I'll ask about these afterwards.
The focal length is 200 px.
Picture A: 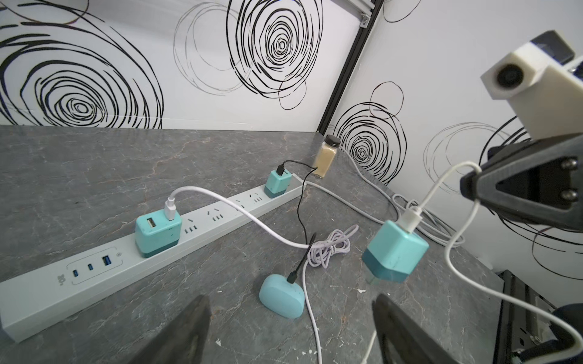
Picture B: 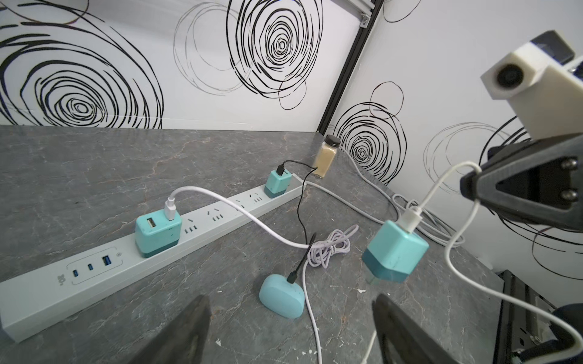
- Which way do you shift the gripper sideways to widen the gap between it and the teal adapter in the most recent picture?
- right
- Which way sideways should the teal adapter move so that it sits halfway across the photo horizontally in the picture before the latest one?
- right
